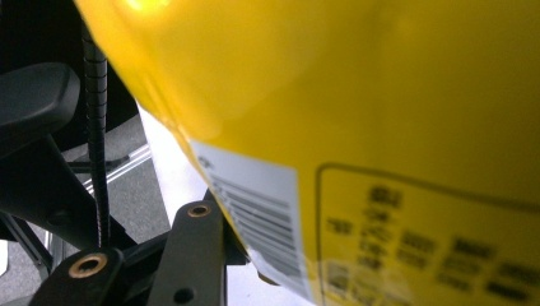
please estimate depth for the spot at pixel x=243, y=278 Around 17.8 cm
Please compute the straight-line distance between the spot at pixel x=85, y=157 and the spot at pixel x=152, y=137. Around 126.2 cm
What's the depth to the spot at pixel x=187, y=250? Around 7.0 cm
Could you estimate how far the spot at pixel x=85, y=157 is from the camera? Around 129.9 cm
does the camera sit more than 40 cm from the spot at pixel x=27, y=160 No
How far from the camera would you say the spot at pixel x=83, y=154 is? Around 132.4 cm
